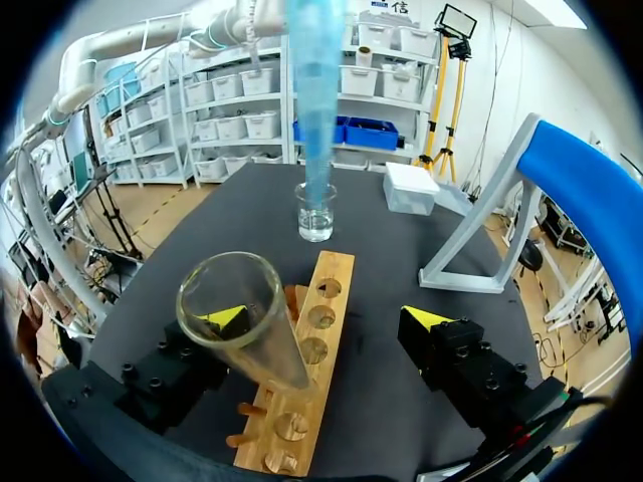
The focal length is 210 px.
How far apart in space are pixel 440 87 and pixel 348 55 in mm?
894

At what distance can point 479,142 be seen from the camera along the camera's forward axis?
1.73 meters

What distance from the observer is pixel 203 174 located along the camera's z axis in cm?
199.4

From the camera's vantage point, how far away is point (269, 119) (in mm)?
1568

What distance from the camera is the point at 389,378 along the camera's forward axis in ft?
0.61

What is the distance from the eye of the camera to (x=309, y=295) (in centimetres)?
17.6

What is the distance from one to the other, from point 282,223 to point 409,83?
1531mm

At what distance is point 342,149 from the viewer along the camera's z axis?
2005mm

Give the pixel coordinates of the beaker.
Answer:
(315, 216)

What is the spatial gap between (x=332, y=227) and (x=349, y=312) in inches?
6.17

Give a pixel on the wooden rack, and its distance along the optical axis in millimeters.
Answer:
(324, 291), 193 millimeters

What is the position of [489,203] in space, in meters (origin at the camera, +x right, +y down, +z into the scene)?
(0.184, -0.035, 0.184)

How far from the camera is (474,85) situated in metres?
1.36

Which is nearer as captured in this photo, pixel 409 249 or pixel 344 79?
pixel 409 249

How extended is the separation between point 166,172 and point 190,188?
22.43 inches

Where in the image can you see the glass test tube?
(241, 321)

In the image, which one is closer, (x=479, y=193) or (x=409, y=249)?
(x=409, y=249)

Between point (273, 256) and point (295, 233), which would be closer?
point (273, 256)

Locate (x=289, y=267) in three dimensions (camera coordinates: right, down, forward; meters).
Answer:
(-0.053, 0.049, 0.310)

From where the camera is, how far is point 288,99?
1.46 meters
